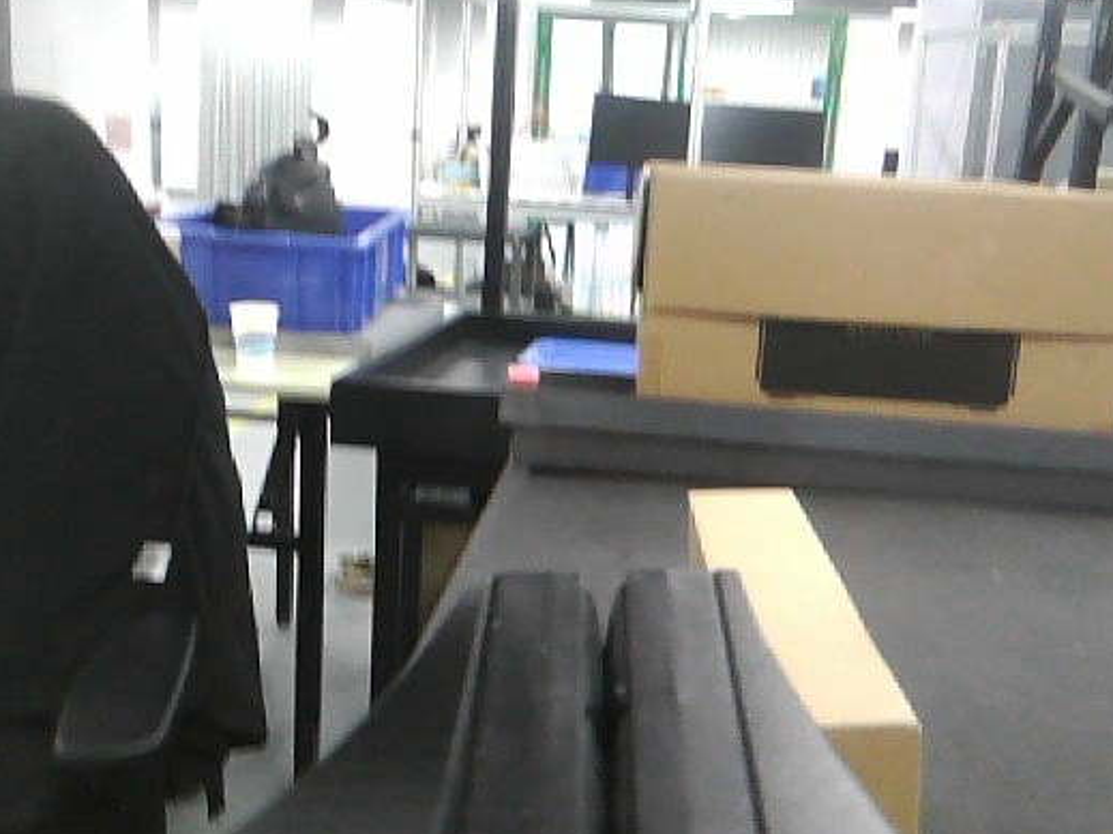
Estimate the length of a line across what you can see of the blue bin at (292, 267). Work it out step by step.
Actual size ≈ 16.0 cm
Opposite edges: (292, 232), (292, 329)
Apparent size = 329 - 232 = 97 px
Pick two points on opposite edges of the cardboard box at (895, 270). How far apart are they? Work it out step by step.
Actual size ≈ 22.7 cm
Opposite edges: (884, 415), (902, 180)
Apparent size = √((902 - 884)² + (415 - 180)²) = 236 px
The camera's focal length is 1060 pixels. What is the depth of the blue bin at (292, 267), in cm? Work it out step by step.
Distance = focal length × actual size / apparent size = 1060 × 16.0 / 97 = 174.8 cm
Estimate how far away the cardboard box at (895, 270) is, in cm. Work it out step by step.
Distance = focal length × actual size / apparent size = 1060 × 22.7 / 236 = 102.0 cm
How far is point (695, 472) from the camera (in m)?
1.03
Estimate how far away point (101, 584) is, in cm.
99.1
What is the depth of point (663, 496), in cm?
98.9
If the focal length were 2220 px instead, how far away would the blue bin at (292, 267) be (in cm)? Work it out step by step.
Distance = focal length × actual size / apparent size = 2220 × 16.0 / 97 = 366.2 cm
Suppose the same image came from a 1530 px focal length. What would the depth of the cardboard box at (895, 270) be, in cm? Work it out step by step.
Distance = focal length × actual size / apparent size = 1530 × 22.7 / 236 = 147.2 cm
